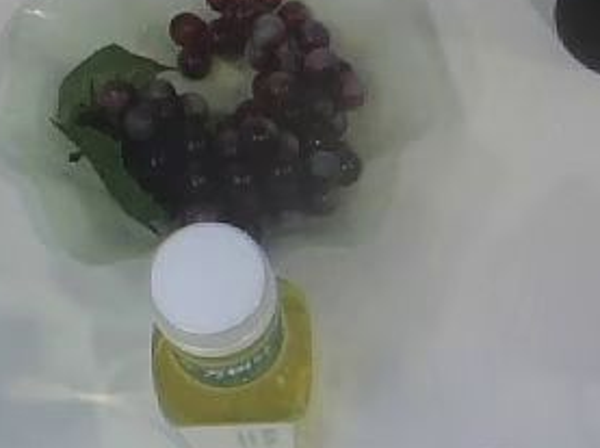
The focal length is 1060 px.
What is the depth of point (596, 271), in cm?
54.1
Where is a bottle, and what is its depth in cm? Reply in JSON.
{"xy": [232, 325], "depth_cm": 32.8}
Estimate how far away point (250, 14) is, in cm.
56.0
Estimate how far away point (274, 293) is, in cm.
34.0
